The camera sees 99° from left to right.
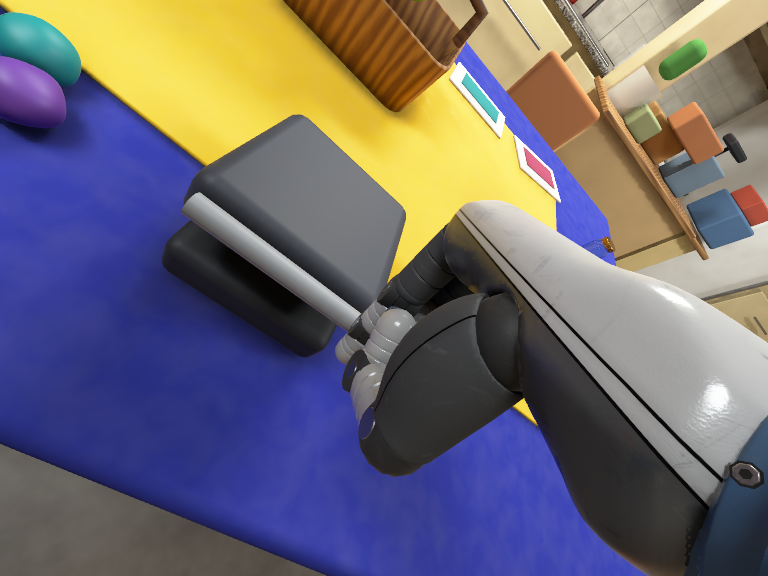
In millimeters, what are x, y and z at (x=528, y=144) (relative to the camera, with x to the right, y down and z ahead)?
(588, -584, 1338)

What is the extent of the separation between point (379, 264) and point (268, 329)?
14.8cm

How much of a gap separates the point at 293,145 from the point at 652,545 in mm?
387

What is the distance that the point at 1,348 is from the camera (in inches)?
10.49

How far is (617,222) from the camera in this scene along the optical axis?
2509 millimetres

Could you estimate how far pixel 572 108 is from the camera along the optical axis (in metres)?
1.717

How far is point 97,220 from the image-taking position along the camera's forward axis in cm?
33.9

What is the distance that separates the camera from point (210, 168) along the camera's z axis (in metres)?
0.266

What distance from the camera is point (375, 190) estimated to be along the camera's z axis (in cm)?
43.0

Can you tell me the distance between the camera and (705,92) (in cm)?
346.9

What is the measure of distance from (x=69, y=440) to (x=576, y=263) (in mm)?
384

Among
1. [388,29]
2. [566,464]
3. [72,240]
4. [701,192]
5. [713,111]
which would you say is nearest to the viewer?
[566,464]

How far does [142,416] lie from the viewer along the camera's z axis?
30.4 centimetres

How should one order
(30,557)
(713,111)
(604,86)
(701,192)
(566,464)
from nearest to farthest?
(566,464) < (30,557) < (604,86) < (701,192) < (713,111)

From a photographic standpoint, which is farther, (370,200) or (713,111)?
(713,111)

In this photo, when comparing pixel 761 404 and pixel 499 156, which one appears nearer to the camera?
pixel 761 404

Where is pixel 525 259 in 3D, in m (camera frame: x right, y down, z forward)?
(0.045, -0.009, 0.105)

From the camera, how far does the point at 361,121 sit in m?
0.674

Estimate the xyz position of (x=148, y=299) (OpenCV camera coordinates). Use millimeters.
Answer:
(-244, 12, 341)

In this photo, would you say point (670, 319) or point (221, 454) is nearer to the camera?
point (670, 319)

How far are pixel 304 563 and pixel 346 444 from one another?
0.395 ft

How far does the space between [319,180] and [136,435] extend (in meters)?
0.298

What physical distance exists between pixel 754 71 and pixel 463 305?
17.251ft
